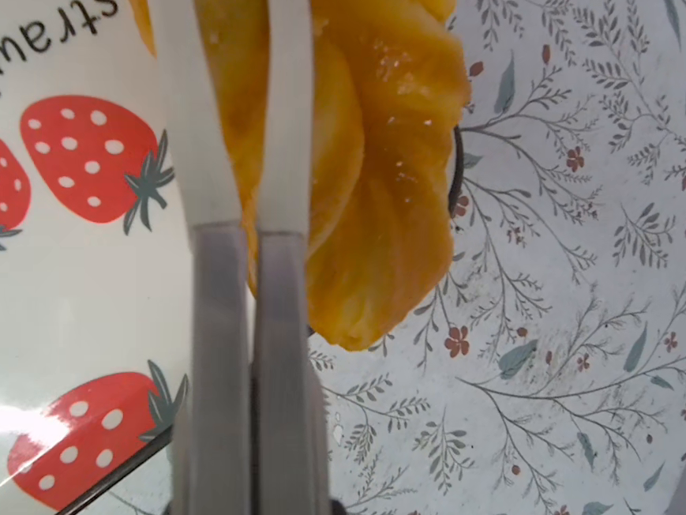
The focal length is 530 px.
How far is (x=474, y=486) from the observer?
0.356m

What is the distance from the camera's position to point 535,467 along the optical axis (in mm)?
381

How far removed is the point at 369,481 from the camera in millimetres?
312

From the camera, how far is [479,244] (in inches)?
12.62

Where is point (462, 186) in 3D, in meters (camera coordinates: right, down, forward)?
(0.062, -0.037, 0.307)

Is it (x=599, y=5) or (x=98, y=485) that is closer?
(x=98, y=485)

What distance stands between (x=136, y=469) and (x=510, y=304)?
0.752 feet

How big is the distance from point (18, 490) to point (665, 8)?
43.7 centimetres

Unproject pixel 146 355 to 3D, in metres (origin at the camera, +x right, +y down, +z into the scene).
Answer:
(-0.089, 0.041, 0.229)

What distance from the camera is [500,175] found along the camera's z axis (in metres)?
0.319

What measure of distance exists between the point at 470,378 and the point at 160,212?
20.8 cm

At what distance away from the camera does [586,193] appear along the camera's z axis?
356mm

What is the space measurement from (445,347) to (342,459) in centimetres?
8.3

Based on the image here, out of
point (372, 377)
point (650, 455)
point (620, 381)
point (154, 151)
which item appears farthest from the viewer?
point (650, 455)

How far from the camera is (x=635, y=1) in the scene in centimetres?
34.6

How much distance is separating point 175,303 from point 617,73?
0.969 ft

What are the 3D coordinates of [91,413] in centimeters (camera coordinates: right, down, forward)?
(-11.1, 6.4, 22.1)

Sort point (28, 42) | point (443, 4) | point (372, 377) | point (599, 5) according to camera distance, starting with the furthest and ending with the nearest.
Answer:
1. point (599, 5)
2. point (372, 377)
3. point (28, 42)
4. point (443, 4)

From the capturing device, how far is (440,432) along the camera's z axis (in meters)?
0.332

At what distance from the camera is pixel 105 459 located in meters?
0.219

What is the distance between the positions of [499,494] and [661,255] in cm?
18.9

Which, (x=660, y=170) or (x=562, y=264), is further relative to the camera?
(x=660, y=170)

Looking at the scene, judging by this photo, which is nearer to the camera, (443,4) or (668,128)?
(443,4)
